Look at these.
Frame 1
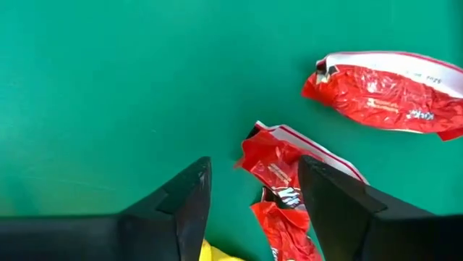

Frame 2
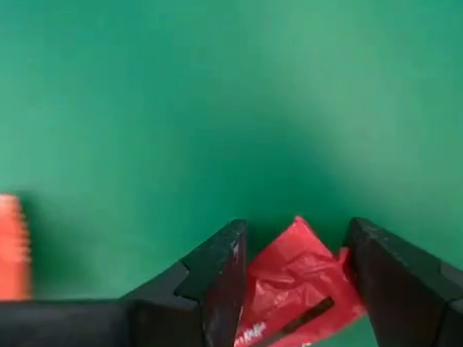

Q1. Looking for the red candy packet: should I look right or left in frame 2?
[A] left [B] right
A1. B

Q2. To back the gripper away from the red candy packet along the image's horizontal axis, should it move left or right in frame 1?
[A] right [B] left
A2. B

